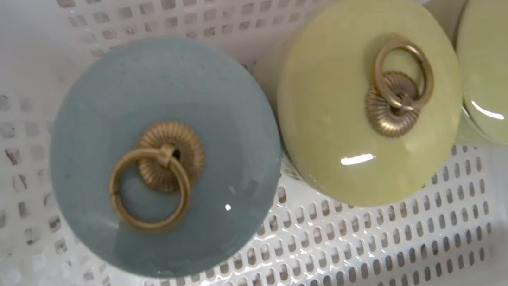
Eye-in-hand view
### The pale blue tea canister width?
0.073 m

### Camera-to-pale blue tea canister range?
0.096 m

